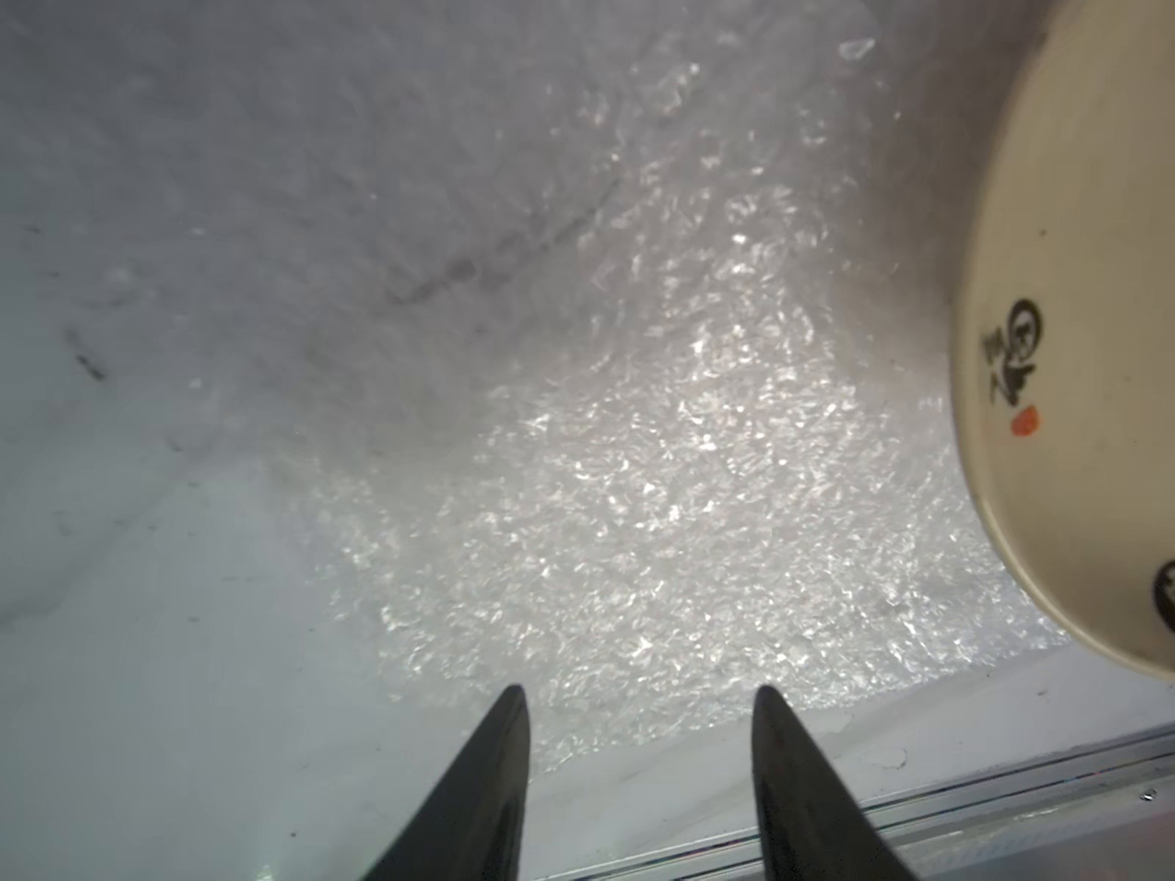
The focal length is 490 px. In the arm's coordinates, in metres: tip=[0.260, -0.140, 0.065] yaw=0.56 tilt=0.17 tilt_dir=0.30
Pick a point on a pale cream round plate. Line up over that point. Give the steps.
Pale cream round plate: at (1159, 343)
Spot straight below the gripper: (623, 538)
Gap right in the image ≈ 0.113 m
Gap up in the image ≈ 0.056 m
Image right, in the arm's axes = (cos(yaw), sin(yaw)) = (cos(0.56), sin(0.56)) = (0.847, 0.531)
Image up, in the arm's axes = (-sin(yaw), cos(yaw)) = (-0.531, 0.847)
Move = gap right × image right + gap up × image up = 0.113 × (0.847, 0.531) + 0.056 × (-0.531, 0.847) = (0.066, 0.107) m
Target = tip + move = (0.260, -0.140) + (0.066, 0.107) = (0.326, -0.033) m
Distance to move = √(0.066² + 0.107²) = 0.126 m
Lined up before the move (within 0.02 m)? 0.126 ≥ 0.02, so no
